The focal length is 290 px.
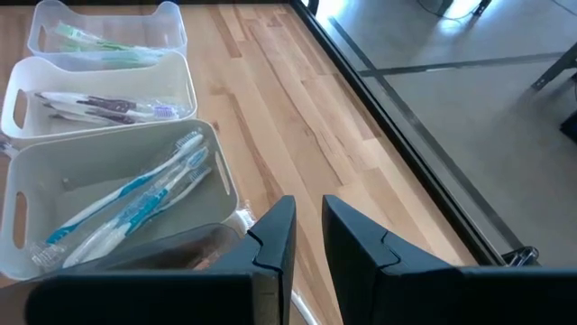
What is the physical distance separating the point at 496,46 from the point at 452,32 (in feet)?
1.42

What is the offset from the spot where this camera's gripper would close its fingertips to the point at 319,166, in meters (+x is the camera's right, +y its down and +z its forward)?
(0.038, -0.009, 0.333)

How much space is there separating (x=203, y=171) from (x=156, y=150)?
6.2 centimetres

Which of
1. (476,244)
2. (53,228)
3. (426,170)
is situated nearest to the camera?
(53,228)

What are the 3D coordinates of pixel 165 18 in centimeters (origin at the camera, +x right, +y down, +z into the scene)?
(-20.7, -24.1, 49.9)

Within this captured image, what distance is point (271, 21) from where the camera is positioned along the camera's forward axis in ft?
2.19

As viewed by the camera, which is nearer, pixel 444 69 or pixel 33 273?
pixel 33 273

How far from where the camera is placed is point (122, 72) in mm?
407

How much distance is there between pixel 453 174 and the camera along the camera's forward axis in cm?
168.8

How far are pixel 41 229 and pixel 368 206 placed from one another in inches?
15.03

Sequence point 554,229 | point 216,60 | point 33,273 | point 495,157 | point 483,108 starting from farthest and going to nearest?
1. point 483,108
2. point 495,157
3. point 554,229
4. point 216,60
5. point 33,273

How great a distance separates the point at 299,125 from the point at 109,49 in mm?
310

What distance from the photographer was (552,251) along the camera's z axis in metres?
1.49

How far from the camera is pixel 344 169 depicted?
1.474 feet

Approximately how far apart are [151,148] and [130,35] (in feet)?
1.05

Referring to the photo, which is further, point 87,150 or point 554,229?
point 554,229

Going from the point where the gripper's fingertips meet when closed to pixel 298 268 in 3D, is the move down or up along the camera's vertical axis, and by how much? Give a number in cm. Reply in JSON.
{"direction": "down", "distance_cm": 10.9}

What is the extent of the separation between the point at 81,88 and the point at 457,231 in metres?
0.56

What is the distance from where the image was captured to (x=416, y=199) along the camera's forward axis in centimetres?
43.8

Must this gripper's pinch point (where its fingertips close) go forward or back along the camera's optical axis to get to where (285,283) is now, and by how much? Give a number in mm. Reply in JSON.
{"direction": "back", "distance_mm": 46}

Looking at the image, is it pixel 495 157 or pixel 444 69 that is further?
pixel 444 69

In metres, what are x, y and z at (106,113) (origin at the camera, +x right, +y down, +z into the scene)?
(-0.224, -0.058, 0.364)

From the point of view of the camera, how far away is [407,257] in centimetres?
6.4

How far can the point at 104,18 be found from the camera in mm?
546

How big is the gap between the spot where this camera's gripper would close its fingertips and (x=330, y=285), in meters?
0.27

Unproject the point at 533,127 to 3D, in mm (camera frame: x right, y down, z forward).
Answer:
(1775, -233, 2098)

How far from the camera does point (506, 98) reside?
7.393ft
